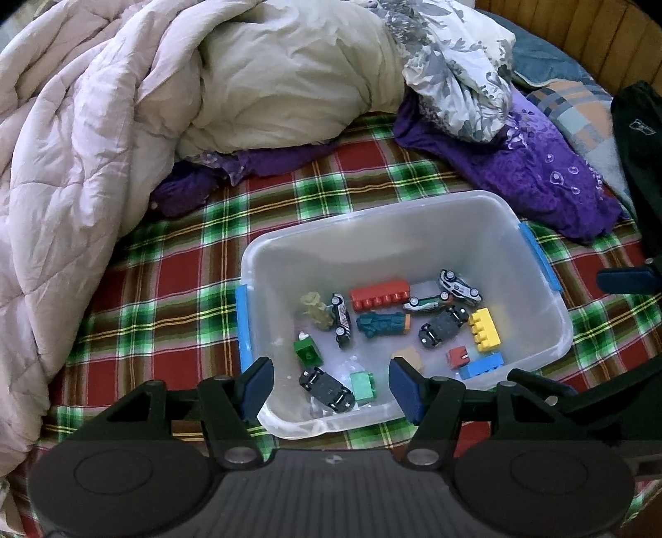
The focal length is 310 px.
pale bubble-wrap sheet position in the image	No pale bubble-wrap sheet in this image
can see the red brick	Yes
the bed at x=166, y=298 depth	434 millimeters
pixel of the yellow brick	x=485, y=329
